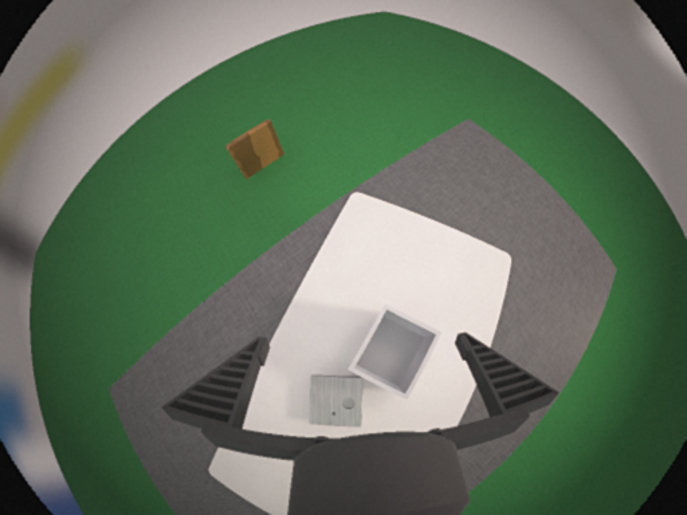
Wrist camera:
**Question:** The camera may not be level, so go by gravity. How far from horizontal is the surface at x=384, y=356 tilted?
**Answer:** ~0 degrees

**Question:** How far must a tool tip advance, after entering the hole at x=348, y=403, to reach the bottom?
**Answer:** ~0.7cm

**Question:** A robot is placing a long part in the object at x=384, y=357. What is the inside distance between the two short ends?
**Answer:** ~8.2cm

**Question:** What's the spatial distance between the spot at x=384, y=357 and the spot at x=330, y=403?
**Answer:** ~10.1cm

